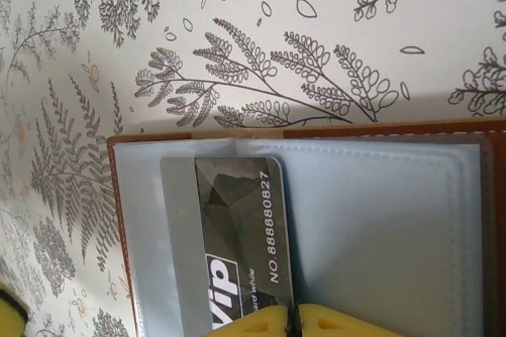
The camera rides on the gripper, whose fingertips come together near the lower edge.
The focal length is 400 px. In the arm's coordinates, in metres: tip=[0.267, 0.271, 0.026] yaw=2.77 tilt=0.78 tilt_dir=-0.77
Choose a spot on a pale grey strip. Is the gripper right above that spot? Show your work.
Pale grey strip: at (176, 234)
Where the gripper would land: (329, 301)
Offset right in the image ≈ -0.050 m
Offset up in the image ≈ 0.012 m
Image right, in the arm's axes = (cos(yaw), sin(yaw)) = (cos(2.77), sin(2.77)) = (-0.932, 0.363)
Image up, in the arm's axes = (-sin(yaw), cos(yaw)) = (-0.363, -0.932)
Move = offset right * image right + offset up * image up = -0.050 * (-0.932, 0.363) + 0.012 * (-0.363, -0.932) = (0.042, -0.029) m
New position = tip + move = (0.267, 0.271) + (0.042, -0.029) = (0.309, 0.242) m
Length of the move = sqrt(0.042^2 + (-0.029)^2) = 0.051 m
Lined up (within 0.02 m)? 0.051 >= 0.02, so no
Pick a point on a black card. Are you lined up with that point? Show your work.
Black card: at (245, 224)
Where the gripper would land: (329, 301)
Offset right in the image ≈ -0.016 m
Offset up in the image ≈ 0.021 m
Image right, in the arm's axes = (cos(yaw), sin(yaw)) = (cos(2.77), sin(2.77)) = (-0.932, 0.363)
Image up, in the arm's axes = (-sin(yaw), cos(yaw)) = (-0.363, -0.932)
Move = offset right * image right + offset up * image up = -0.016 * (-0.932, 0.363) + 0.021 * (-0.363, -0.932) = (0.007, -0.025) m
New position = tip + move = (0.267, 0.271) + (0.007, -0.025) = (0.274, 0.246) m
Length of the move = sqrt(0.007^2 + (-0.025)^2) = 0.026 m
Lined up (within 0.02 m)? 0.026 >= 0.02, so no
